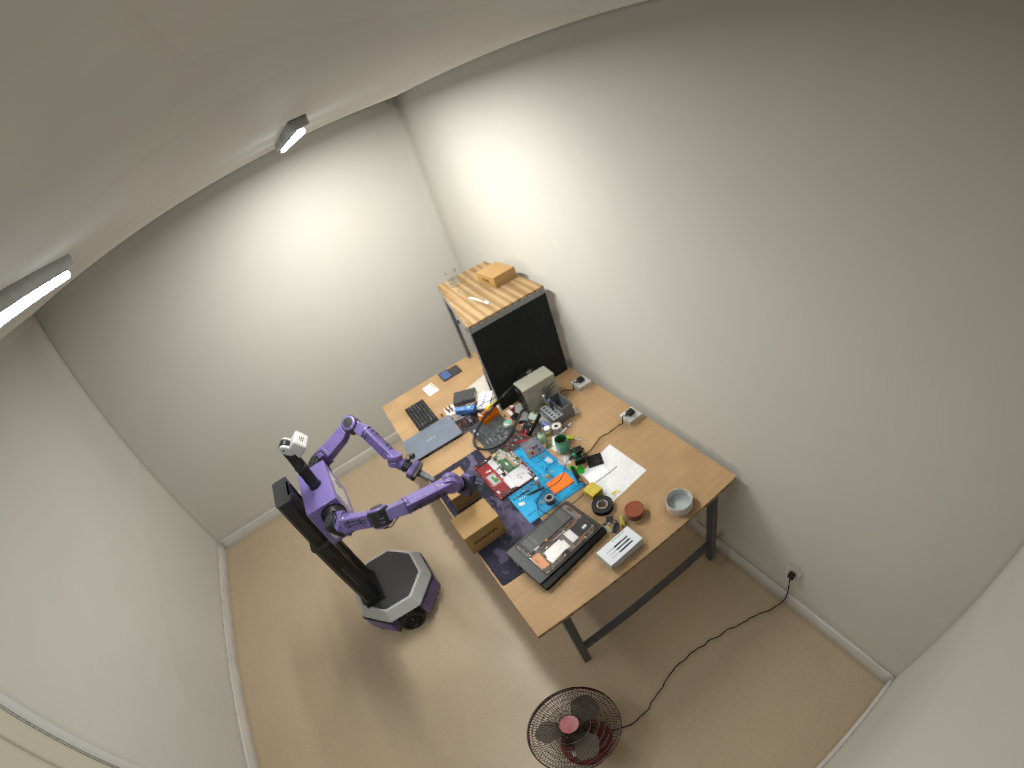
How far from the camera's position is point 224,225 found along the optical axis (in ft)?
8.790

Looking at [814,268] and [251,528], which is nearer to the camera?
[814,268]

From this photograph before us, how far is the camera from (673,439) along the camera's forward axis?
2.165 m

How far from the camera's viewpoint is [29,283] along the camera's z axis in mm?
702

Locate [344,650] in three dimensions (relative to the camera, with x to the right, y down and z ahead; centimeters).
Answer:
(-104.0, 165.4, 253.3)

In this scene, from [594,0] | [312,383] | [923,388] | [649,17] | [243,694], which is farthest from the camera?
[312,383]

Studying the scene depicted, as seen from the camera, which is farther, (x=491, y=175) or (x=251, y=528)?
(x=251, y=528)

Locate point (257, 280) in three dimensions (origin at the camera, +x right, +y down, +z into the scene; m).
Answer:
(-1.764, -0.717, 2.949)

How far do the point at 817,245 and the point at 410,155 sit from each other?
2891mm

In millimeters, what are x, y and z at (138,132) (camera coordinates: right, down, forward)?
(-447, -301, 394)

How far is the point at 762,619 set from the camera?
6.509 feet

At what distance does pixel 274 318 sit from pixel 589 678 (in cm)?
303.5

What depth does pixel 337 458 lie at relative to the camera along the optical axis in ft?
12.526

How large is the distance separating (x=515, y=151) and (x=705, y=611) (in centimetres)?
247.0

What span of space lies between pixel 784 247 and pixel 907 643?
65.86 inches

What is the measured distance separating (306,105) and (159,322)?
2.456 m

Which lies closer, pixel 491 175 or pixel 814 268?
pixel 814 268

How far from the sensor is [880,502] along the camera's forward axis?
47.92 inches

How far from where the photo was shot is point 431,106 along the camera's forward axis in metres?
2.528

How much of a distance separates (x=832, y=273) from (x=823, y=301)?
98mm

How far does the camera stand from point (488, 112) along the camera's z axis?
6.763 ft

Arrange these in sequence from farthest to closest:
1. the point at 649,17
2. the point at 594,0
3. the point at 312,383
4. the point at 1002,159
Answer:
1. the point at 312,383
2. the point at 649,17
3. the point at 594,0
4. the point at 1002,159

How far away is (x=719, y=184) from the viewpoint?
1.226 meters
